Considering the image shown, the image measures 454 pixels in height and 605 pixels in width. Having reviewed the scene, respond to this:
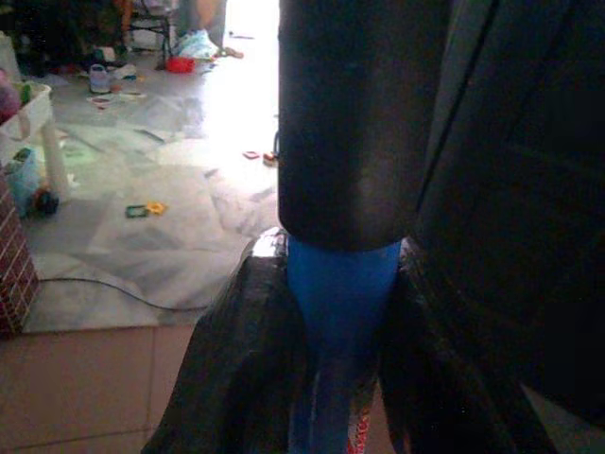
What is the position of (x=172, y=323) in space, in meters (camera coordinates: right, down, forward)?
(-0.350, 0.279, 1.033)

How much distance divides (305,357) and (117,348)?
3.388 ft

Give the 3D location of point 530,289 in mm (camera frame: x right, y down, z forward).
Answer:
(551, 169, 929)

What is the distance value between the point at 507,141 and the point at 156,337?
0.966 metres

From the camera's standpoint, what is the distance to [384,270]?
0.067 m

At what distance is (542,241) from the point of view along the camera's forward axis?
0.879 meters

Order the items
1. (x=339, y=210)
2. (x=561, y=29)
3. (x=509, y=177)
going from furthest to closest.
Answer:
(x=509, y=177) → (x=561, y=29) → (x=339, y=210)

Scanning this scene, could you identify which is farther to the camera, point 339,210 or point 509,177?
point 509,177

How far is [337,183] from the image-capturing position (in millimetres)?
60

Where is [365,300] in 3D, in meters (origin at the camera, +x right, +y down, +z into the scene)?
(0.011, 0.014, 0.068)

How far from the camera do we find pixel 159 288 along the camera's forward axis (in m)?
1.127

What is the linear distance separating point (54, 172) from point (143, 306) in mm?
623

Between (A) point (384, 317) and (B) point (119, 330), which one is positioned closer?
(A) point (384, 317)

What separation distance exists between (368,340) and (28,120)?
4.213 feet

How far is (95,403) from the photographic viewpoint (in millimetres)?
841

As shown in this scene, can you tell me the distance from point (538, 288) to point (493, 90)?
1.567 feet

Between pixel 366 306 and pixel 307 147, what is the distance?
31mm

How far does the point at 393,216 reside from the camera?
0.211 feet

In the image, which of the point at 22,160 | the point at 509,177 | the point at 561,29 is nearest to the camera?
the point at 561,29

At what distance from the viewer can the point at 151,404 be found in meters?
0.858

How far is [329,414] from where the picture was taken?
8.2 centimetres

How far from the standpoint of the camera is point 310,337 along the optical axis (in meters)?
0.072

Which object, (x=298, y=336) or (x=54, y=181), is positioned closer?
(x=298, y=336)
